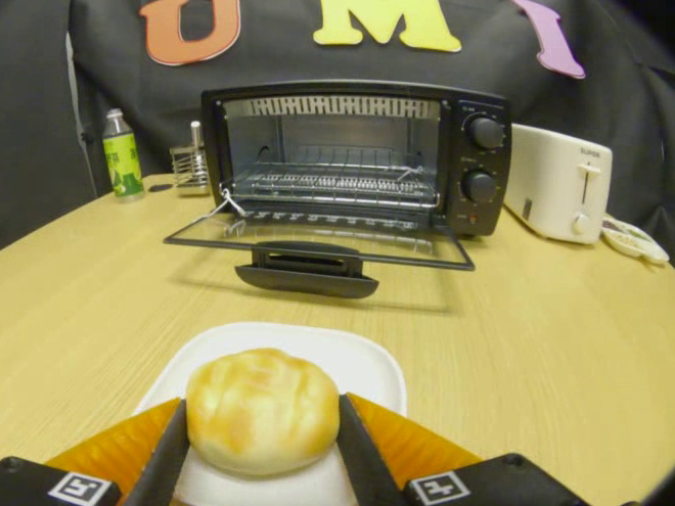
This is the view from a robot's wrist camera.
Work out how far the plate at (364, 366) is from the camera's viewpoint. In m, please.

0.186 m

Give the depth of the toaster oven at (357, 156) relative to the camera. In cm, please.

52.8 cm

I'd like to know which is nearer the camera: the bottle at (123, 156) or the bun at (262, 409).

the bun

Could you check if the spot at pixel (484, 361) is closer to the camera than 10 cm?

no

